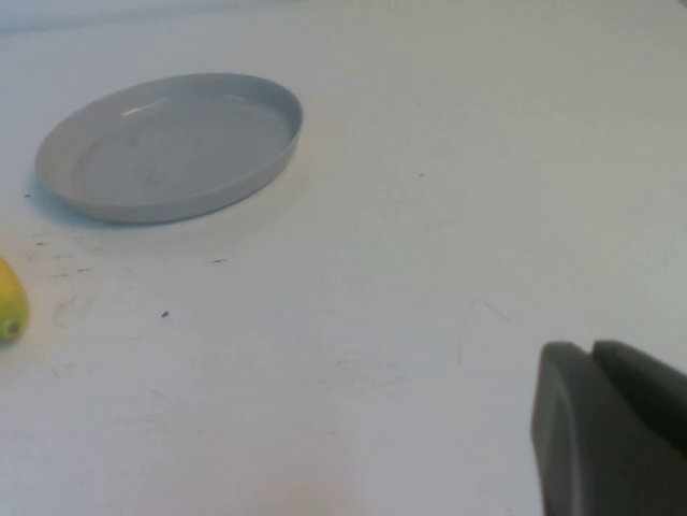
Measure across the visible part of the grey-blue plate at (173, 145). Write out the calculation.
Physical span ~ 17.7 cm
Edge pixels: (35, 174), (300, 126)
Span in pixels = sqrt((300 - 35)**2 + (174 - 126)**2) = 269 px
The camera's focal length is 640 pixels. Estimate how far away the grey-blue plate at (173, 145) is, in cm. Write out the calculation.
Distance = focal length * physical span / span in pixels = 640 * 17.7 / 269 = 42.1 cm
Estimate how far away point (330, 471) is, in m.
0.26
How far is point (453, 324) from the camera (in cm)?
31.9
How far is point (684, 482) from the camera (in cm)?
7.1
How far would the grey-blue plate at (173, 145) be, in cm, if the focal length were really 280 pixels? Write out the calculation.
Distance = focal length * physical span / span in pixels = 280 * 17.7 / 269 = 18.4 cm
